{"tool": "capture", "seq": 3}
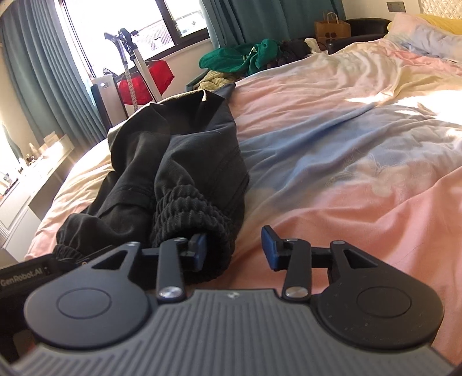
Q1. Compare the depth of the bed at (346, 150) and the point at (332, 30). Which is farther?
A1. The point at (332, 30).

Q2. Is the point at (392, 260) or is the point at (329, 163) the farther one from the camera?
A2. The point at (329, 163).

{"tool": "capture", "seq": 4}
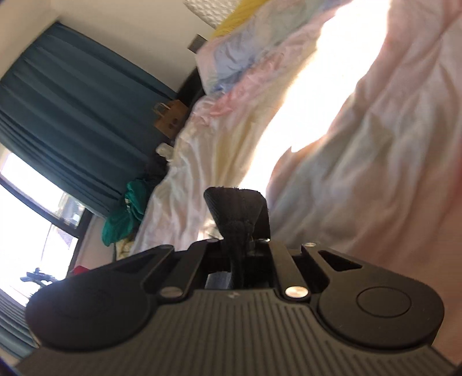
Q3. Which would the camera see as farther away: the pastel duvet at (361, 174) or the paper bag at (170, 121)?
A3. The paper bag.

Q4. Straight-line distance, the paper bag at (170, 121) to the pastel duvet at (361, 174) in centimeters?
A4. 158.9 centimeters.

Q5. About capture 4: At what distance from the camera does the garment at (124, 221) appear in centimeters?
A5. 134.0 centimeters.

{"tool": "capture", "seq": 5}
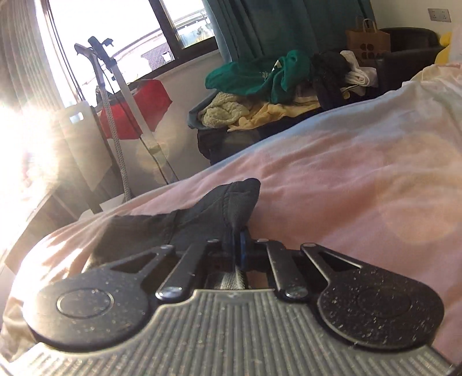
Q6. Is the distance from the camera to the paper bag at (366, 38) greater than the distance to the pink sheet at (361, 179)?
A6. Yes.

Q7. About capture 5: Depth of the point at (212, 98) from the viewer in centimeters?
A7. 115.7 centimeters.

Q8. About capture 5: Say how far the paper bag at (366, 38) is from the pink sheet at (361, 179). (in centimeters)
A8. 133.8 centimeters.

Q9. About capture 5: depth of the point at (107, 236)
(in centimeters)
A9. 25.9 centimeters.

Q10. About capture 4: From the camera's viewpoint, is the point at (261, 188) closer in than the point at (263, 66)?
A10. Yes.

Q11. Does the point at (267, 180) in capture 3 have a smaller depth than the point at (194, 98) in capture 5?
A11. Yes.

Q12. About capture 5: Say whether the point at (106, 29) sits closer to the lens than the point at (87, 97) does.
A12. Yes.

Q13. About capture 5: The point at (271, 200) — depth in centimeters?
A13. 23.1 centimeters.

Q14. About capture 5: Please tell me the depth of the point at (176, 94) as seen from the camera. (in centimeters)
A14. 131.0 centimeters.

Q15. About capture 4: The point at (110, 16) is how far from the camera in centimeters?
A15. 112.7 centimeters.

